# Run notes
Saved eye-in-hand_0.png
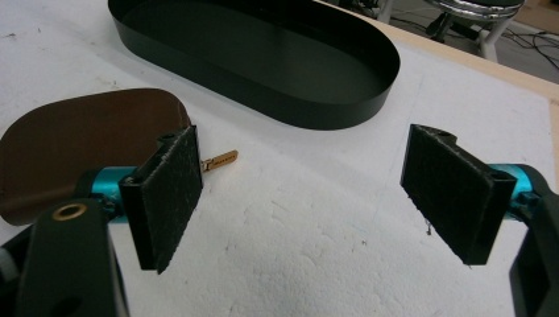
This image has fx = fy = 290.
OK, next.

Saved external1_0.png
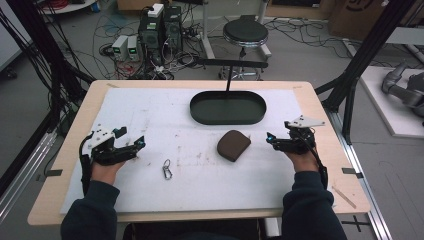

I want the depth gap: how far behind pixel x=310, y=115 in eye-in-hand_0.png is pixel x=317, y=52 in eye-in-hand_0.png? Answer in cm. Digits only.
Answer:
8.2
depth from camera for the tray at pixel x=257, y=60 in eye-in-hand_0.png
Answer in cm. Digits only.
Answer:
29.0
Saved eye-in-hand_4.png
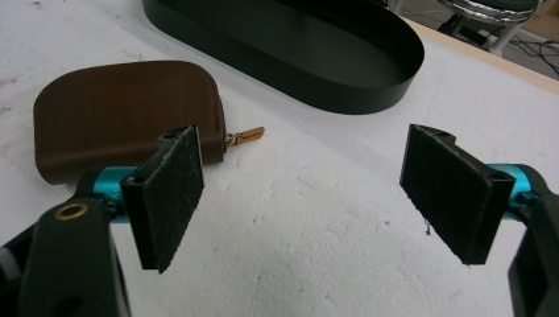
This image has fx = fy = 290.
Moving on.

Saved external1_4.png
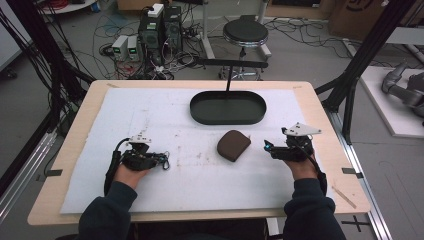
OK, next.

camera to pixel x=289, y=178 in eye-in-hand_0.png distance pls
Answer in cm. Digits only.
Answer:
20.6
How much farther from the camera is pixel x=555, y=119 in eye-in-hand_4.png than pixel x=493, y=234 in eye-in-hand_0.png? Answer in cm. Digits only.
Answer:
20.2
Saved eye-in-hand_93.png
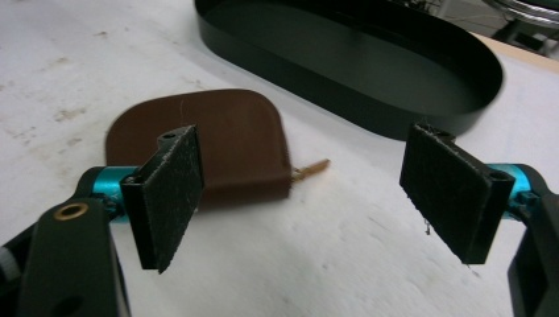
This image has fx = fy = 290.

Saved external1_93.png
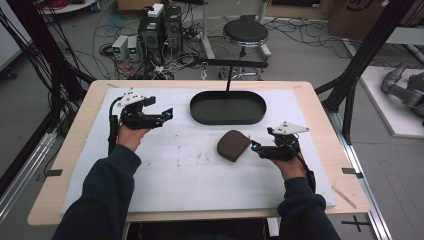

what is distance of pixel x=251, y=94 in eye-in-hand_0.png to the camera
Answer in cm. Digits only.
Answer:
23.4
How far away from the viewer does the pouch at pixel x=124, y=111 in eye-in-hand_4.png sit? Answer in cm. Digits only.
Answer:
17.2
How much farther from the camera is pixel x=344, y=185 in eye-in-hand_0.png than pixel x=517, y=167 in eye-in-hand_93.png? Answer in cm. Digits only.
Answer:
12.3
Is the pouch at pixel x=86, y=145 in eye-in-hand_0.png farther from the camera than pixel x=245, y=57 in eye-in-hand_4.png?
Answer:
No
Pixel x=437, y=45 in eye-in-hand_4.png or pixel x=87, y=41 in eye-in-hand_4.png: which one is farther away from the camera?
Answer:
pixel x=437, y=45 in eye-in-hand_4.png
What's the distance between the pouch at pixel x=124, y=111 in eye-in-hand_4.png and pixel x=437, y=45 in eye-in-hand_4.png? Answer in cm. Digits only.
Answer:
33.6
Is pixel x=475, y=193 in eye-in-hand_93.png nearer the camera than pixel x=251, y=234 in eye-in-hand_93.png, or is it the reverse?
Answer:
pixel x=475, y=193 in eye-in-hand_93.png
